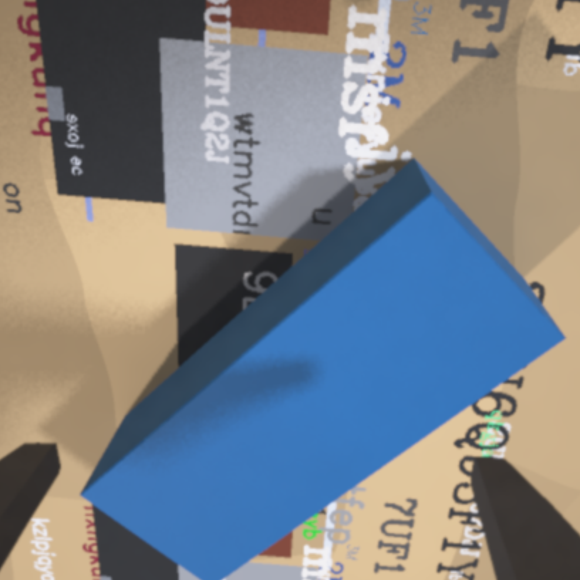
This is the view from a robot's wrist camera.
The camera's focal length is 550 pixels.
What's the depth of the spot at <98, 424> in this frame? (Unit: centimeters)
17.3

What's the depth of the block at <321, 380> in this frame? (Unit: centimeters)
12.2

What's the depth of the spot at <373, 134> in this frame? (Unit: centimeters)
12.7

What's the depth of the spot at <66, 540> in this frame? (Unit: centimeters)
19.5

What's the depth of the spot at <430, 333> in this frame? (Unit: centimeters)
11.4

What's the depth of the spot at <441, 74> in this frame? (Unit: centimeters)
12.0

